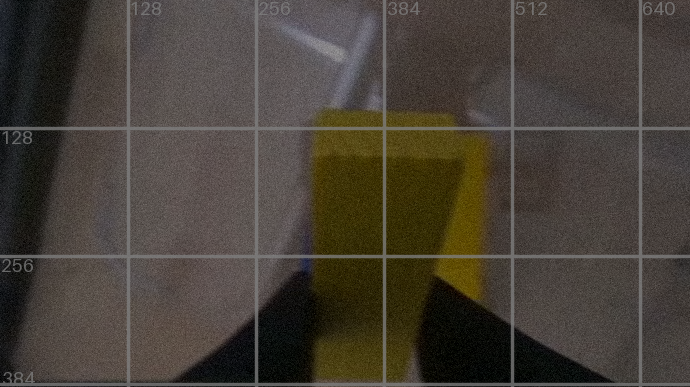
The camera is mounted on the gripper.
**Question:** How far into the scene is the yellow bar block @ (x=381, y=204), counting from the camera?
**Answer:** 7.2 centimeters.

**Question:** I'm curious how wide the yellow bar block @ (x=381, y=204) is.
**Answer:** 2.2 centimeters.

